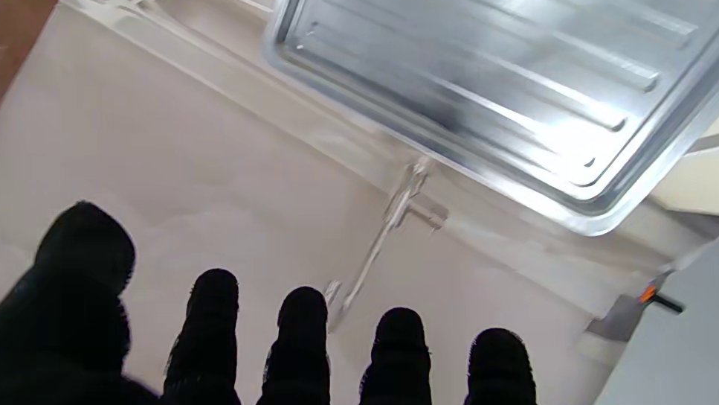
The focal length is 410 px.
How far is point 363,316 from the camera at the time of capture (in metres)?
0.553

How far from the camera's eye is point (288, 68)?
0.263 metres

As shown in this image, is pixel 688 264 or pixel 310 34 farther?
pixel 688 264

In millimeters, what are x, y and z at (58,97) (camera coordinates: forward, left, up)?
(460, 379, 133)

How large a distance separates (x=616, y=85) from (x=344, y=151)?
13.96 inches

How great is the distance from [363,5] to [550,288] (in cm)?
47.9

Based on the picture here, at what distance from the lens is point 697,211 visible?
57.0 cm

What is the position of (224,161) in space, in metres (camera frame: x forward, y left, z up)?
(0.514, 0.179, 0.053)

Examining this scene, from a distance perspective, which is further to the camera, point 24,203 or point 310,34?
point 24,203

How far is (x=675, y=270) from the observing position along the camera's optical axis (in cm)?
60.7

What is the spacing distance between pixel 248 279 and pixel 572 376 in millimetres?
460

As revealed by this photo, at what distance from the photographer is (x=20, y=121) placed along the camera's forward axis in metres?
0.454

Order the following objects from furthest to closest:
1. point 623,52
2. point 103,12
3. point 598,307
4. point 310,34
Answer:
point 598,307 → point 103,12 → point 310,34 → point 623,52

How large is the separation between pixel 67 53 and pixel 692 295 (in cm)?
91.8

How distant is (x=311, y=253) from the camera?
0.538m

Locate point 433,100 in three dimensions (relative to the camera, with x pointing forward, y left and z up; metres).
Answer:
(0.247, -0.042, 0.060)

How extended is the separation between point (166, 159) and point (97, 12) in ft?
0.652

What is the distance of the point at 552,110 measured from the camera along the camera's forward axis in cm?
22.7

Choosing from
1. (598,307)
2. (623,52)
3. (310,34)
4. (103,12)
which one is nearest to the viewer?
(623,52)

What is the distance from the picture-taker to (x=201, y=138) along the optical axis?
0.506 metres

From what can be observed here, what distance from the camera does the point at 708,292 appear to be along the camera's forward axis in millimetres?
665

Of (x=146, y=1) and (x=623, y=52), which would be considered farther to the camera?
(x=146, y=1)

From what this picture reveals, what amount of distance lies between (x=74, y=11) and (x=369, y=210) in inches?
17.67
